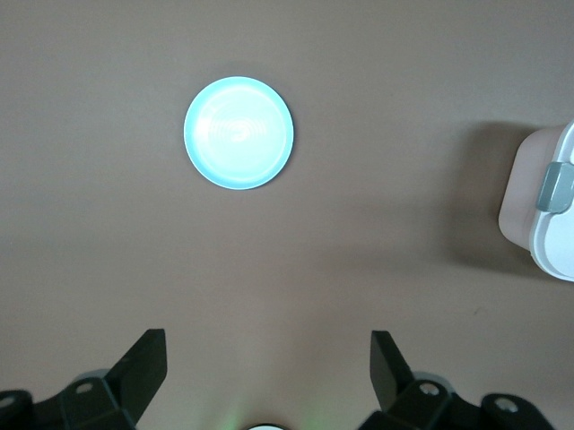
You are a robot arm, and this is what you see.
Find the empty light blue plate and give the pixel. (238, 133)
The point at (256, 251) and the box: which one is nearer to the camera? The box.
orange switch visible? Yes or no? No.
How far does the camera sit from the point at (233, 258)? 64.1 cm.
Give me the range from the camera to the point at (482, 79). 56.7 cm.
